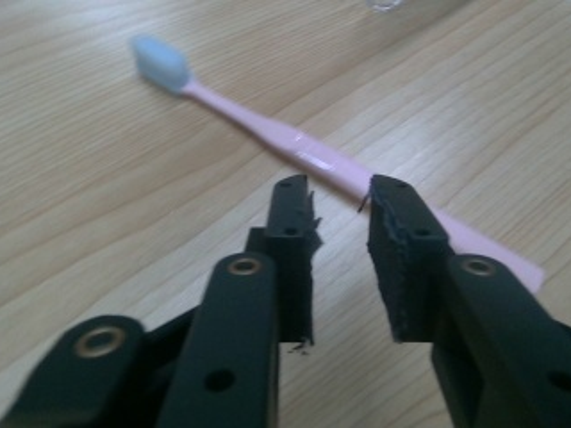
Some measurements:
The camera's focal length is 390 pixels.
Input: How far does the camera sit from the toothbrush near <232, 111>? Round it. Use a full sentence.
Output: Judging by eye, the toothbrush near <232, 111> is 0.17 metres from the camera.
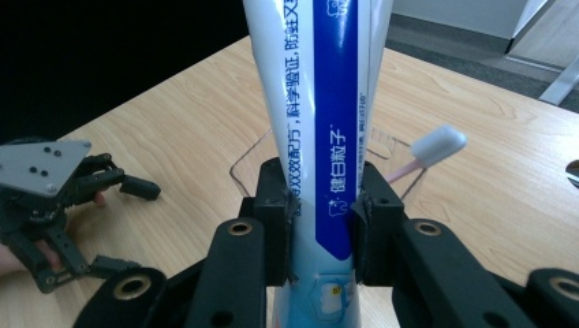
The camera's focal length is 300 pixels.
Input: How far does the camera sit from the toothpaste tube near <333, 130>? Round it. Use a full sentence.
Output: Judging by eye, the toothpaste tube near <333, 130> is 0.07 metres from the camera.
